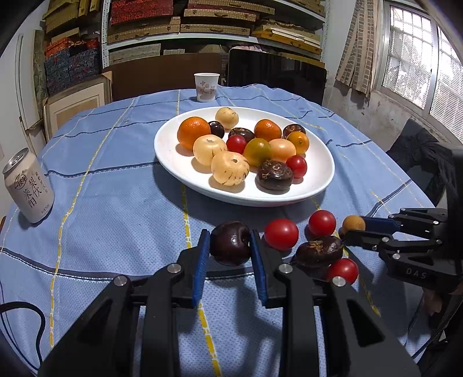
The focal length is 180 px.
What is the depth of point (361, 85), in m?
0.936
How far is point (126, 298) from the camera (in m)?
0.053
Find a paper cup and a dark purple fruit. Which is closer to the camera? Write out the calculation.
Paper cup: at (206, 83), depth ~ 41.8 cm
Dark purple fruit: at (230, 237), depth ~ 11.3 cm
Comparison: 11.3 < 41.8
Closer: dark purple fruit
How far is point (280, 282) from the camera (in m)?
0.069
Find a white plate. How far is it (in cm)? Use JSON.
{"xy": [179, 161], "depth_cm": 22.4}
